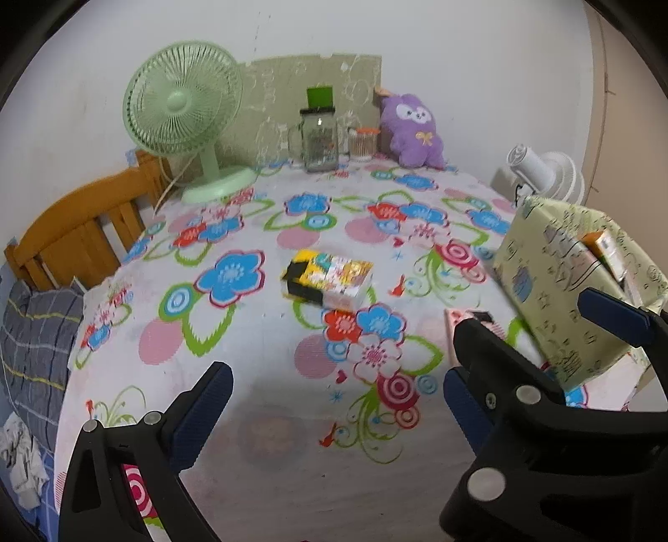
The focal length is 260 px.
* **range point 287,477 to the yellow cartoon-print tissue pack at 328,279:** 16 cm.
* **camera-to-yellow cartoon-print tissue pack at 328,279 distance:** 22 cm.
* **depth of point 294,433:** 15 cm.
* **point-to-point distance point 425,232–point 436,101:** 52 cm.
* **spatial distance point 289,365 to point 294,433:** 5 cm.
